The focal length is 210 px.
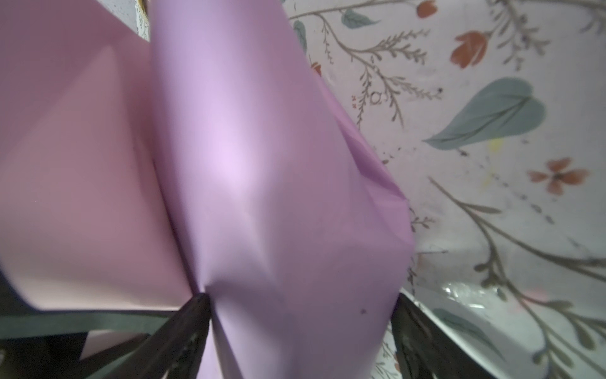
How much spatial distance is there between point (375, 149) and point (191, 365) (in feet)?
0.38

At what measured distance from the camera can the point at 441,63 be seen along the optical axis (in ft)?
0.28

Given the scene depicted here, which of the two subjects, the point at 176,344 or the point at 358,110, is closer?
the point at 176,344

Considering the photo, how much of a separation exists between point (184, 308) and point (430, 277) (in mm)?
104

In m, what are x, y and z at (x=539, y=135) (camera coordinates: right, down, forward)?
(0.078, -0.015, 0.069)

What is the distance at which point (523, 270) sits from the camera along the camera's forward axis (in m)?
0.07

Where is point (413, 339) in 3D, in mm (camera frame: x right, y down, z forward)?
(40, 52, 76)

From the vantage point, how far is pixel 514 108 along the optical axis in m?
0.07

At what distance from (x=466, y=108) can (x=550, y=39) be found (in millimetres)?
26

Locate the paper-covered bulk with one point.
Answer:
(261, 196)

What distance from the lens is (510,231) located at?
0.249ft

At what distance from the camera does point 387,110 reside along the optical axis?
102 millimetres

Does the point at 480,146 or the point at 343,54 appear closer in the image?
the point at 480,146

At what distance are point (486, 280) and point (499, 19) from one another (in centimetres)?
8.9

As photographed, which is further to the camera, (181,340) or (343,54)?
(343,54)

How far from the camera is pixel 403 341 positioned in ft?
0.28

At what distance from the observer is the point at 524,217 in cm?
7.3

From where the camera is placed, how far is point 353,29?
111mm
